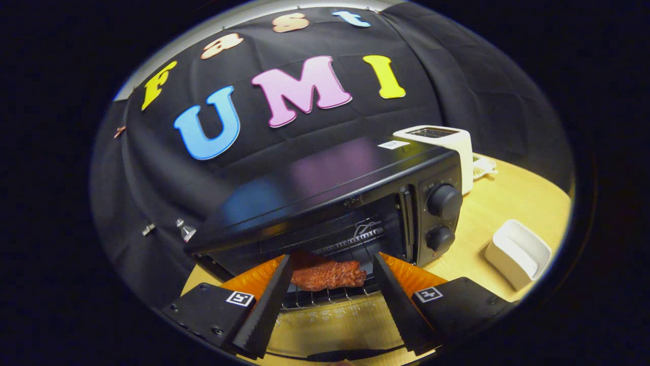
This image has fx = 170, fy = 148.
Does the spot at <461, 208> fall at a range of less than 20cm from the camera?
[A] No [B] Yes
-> A
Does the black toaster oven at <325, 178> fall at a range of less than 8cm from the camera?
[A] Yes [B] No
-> B
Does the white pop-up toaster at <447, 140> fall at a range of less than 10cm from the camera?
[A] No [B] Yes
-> A
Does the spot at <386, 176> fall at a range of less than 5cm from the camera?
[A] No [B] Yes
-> A
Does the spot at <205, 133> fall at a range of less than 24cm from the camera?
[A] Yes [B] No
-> B
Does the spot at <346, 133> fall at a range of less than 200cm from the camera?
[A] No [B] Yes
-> B
